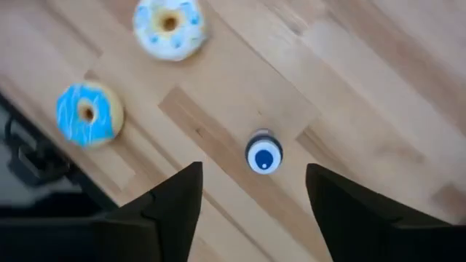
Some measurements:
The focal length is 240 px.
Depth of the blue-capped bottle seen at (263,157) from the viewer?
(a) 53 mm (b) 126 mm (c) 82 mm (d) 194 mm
d

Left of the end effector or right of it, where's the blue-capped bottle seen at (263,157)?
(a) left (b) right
b

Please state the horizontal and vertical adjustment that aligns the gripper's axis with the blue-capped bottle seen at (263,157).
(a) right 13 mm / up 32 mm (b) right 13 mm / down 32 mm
b

